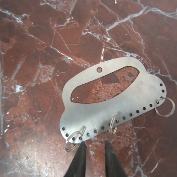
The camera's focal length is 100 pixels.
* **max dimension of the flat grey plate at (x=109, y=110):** 13.8 centimetres
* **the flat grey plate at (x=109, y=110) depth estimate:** 13.4 centimetres
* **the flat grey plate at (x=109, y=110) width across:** 8.4 centimetres
